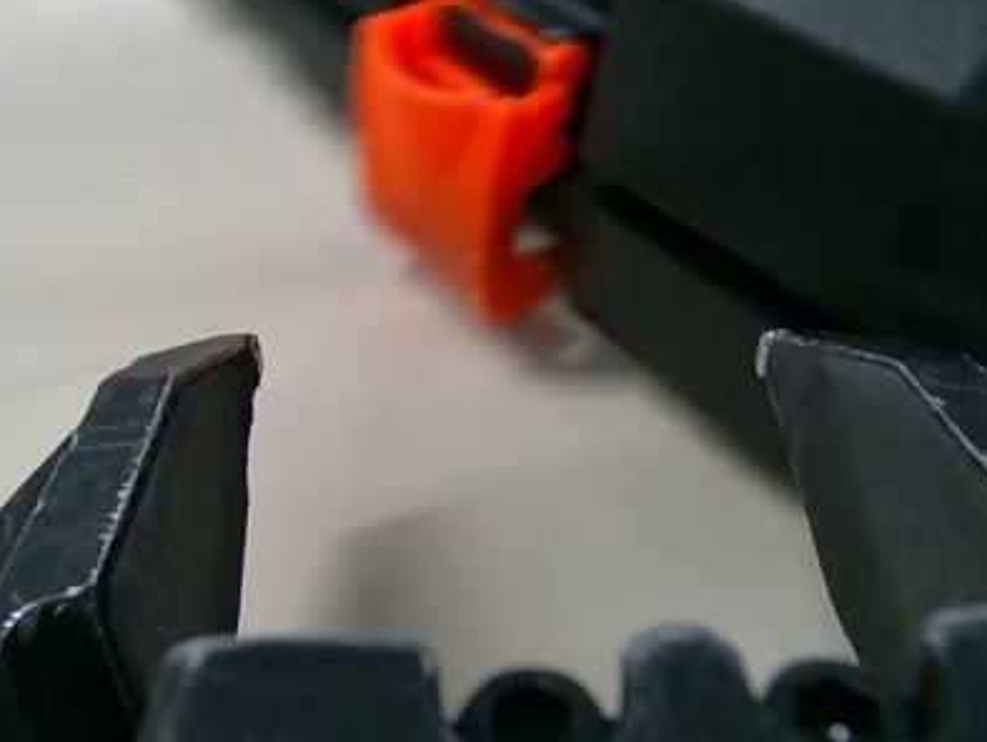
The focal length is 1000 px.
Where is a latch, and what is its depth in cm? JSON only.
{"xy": [464, 136], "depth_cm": 11.8}
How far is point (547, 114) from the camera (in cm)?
11.7
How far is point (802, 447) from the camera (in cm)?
10.2
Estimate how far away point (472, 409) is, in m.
0.130
